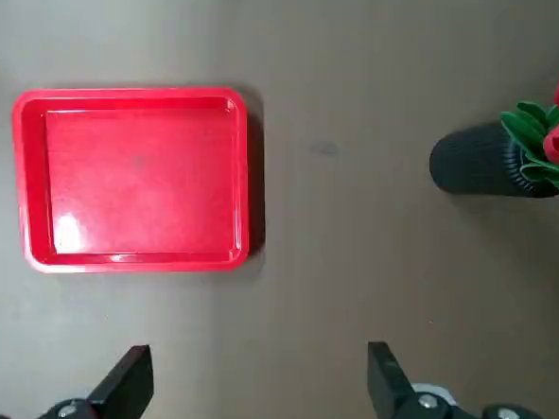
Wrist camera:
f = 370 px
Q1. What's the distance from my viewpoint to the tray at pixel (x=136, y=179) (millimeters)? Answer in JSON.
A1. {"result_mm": 559}

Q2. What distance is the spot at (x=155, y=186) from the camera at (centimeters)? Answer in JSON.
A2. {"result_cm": 56.0}

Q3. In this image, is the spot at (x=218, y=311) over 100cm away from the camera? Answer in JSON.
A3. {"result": false}

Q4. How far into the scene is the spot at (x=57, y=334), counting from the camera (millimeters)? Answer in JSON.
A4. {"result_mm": 574}

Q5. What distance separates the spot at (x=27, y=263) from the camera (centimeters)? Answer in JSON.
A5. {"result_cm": 56.6}

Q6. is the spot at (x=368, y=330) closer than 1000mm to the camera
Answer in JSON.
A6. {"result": true}

